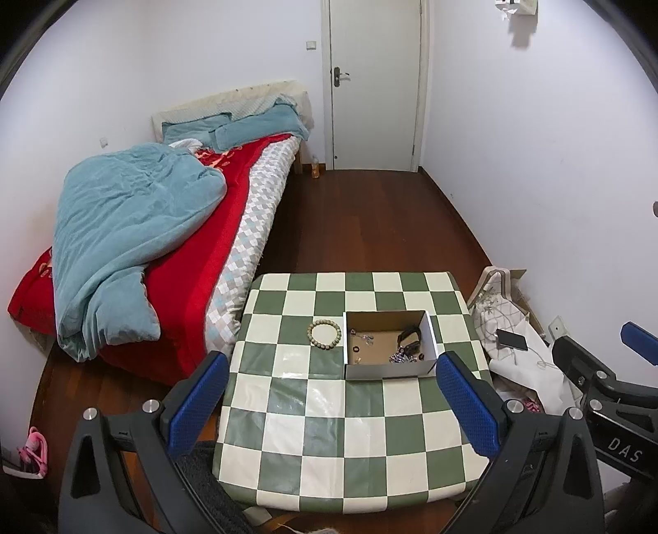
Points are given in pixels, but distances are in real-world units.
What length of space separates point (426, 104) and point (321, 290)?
7.153 feet

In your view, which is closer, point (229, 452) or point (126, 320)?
point (229, 452)

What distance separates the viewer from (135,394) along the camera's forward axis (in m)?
0.798

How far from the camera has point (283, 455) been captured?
368 mm

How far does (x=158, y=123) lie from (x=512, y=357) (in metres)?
3.177

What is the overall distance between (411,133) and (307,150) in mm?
1014

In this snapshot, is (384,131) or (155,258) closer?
(155,258)

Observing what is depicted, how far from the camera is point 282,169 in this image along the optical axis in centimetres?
128.8

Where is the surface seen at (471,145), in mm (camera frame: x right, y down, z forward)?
(902, -855, 1268)

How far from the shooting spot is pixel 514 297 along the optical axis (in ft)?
3.007

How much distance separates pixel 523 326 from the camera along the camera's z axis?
31.44 inches

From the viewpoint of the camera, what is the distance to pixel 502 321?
832mm

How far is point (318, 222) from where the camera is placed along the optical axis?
1.661 m

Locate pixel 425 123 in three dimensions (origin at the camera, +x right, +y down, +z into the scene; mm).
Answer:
(887, -1460, 1927)

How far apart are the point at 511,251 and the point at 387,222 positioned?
2.800 feet

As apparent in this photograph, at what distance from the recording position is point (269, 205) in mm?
1001

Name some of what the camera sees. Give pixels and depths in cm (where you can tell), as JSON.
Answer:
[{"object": "dark bracelet", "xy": [410, 337]}, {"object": "pale bead bracelet", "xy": [326, 335]}, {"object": "bed", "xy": [165, 230], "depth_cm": 66.0}, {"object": "closed door", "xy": [374, 82], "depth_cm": 167.2}, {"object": "white cardboard box", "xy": [389, 368], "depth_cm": 44.2}, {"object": "green-and-white checkered table", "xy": [329, 431], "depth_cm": 40.2}]

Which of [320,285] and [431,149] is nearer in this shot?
[320,285]
